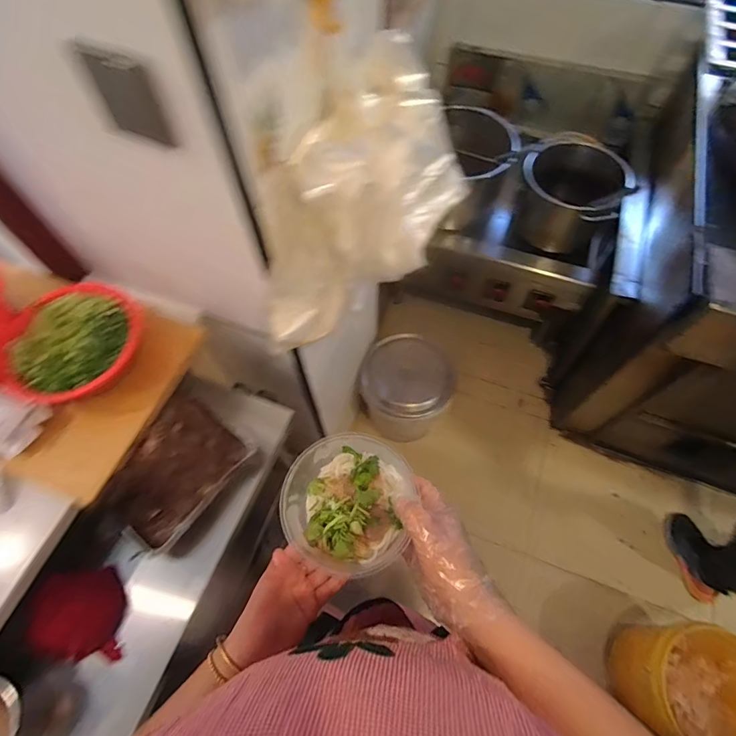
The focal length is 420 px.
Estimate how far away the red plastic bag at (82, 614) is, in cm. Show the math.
Endpoints: (28, 616), (125, 615)
Physical span: about 14.3 cm
Apparent span = sqrt((125 - 28)^2 + (616 - 615)^2) = 97 px
Distance from the camera = focal length * physical span / apparent span = 420 * 14.3 / 97 = 61.9 cm
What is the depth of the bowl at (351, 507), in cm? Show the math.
Endpoints: (348, 433), (348, 579)
Physical span: about 16.2 cm
Apparent span = 579 - 433 = 146 px
Distance from the camera = focal length * physical span / apparent span = 420 * 16.2 / 146 = 46.6 cm
